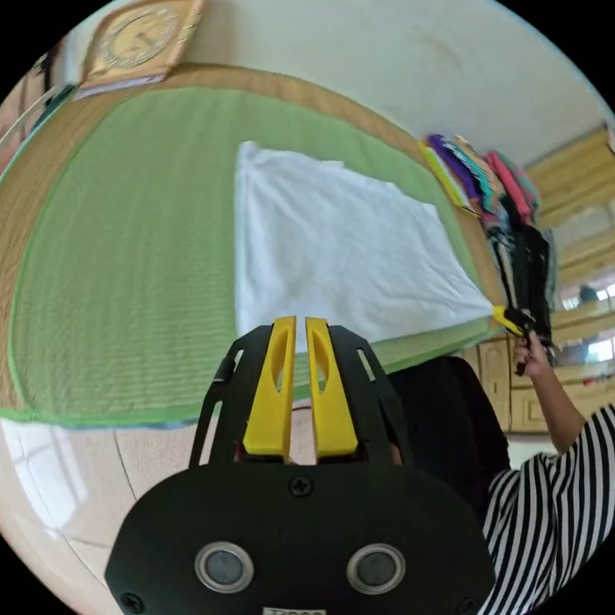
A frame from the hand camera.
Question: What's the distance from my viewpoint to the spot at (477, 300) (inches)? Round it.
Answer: 21 inches.

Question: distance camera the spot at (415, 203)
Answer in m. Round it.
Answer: 0.54 meters.

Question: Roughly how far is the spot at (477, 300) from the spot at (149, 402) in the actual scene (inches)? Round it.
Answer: 32 inches.

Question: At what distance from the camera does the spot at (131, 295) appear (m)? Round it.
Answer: 0.21 meters.

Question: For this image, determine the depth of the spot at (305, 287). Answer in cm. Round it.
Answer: 30 centimeters.

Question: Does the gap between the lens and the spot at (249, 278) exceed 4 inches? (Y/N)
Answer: Y.

